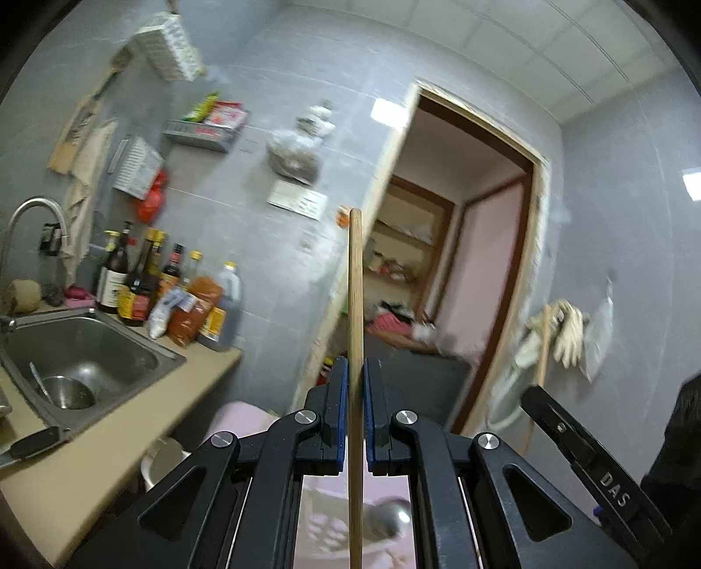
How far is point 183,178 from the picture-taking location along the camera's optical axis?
724mm

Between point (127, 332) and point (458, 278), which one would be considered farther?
point (458, 278)

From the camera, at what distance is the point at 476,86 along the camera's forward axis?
2.841ft

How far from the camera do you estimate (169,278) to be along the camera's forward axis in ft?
2.20

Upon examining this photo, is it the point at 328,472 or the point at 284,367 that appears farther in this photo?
the point at 284,367

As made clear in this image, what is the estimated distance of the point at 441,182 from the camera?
83.04 inches

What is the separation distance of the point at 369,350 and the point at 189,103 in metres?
1.46

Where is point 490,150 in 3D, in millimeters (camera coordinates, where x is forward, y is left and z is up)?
(1527, -981, 1032)

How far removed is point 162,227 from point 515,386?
1.45 meters

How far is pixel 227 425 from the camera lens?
14.64 inches

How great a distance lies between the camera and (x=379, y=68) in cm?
80.3

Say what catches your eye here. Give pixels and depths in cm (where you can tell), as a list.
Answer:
- tan counter (110, 447)
- blurred white utensil basket (162, 455)
- pink cloth (237, 420): 39.6 cm
- doorway (473, 245): 175.7 cm
- steel sink (83, 350)
- wooden chopstick (355, 307): 13.8 cm

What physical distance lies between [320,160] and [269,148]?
0.18 meters

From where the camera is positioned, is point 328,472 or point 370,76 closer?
point 328,472

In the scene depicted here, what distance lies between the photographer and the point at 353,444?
0.332 ft

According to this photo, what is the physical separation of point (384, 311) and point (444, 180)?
1.26 meters

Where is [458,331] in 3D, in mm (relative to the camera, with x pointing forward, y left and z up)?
(1609, -680, -233)

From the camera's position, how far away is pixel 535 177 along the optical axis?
0.99m
